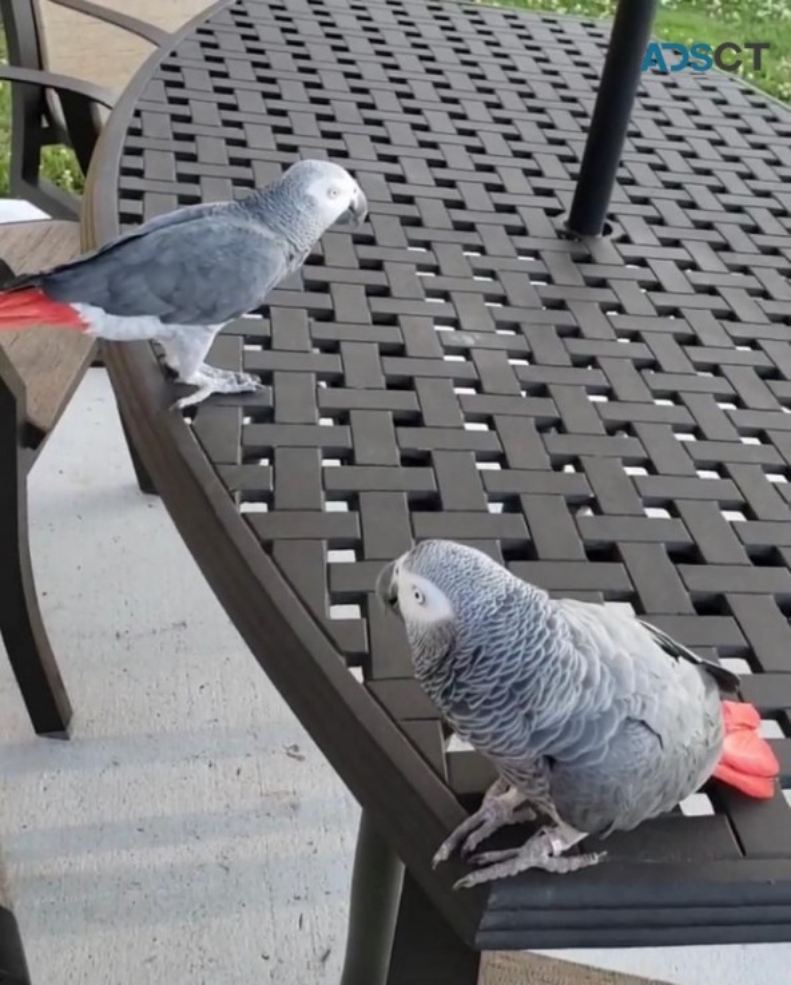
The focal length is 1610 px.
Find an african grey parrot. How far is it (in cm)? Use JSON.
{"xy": [565, 709], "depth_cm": 86.0}
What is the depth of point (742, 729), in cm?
94.9
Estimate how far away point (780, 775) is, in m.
0.952
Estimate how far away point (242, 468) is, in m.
1.095
